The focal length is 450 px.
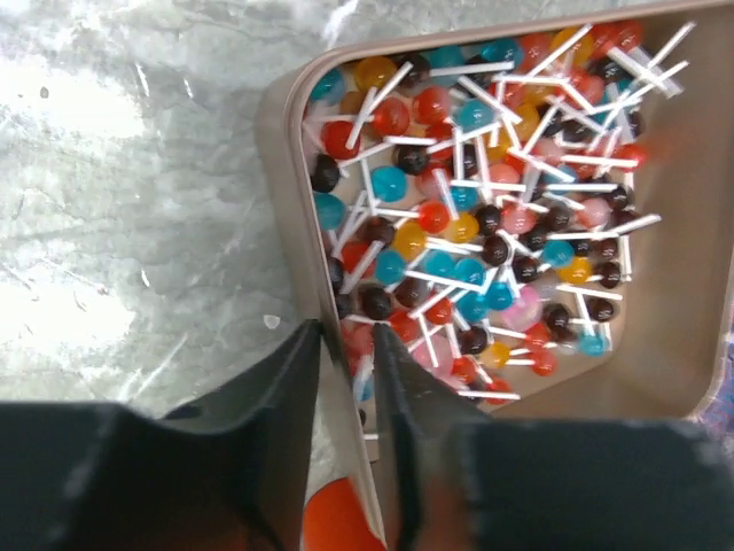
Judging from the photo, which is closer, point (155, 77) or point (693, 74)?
point (155, 77)

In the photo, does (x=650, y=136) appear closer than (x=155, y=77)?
No

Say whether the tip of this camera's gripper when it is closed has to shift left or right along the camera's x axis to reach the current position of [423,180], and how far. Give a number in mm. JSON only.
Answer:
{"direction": "right", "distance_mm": 30}

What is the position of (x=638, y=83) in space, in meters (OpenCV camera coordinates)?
(0.117, -0.084, 0.191)

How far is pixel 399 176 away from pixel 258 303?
7.7cm

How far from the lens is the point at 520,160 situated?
19.1cm

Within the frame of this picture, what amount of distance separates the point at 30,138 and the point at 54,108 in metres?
0.012

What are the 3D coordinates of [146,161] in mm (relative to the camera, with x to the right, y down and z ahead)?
(-76, -40, 154)

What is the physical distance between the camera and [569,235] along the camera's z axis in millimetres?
212

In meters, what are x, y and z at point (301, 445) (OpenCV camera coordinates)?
(-0.016, 0.043, 0.114)

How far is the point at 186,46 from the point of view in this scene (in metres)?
0.148

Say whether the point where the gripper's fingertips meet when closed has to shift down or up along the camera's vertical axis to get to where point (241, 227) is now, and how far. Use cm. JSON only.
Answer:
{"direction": "up", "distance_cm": 3.7}

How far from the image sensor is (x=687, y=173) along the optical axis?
0.196m

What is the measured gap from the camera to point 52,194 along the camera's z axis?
0.482ft

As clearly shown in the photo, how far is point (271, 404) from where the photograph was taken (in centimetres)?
8.1

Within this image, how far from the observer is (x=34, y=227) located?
0.485ft

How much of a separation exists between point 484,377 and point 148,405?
151mm

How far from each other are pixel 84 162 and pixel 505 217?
0.163m

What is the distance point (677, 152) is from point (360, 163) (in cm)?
14.3

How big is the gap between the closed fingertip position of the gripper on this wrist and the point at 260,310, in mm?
52

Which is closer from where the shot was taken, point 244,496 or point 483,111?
point 244,496

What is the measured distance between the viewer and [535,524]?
0.029 metres

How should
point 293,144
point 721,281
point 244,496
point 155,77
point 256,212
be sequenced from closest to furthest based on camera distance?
point 244,496 → point 293,144 → point 155,77 → point 256,212 → point 721,281

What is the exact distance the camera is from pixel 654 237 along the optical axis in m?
0.219

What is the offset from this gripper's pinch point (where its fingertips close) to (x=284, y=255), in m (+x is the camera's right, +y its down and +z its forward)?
(-0.026, -0.027, 0.032)

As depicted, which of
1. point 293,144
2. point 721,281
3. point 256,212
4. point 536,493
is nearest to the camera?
point 536,493

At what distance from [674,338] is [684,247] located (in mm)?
47
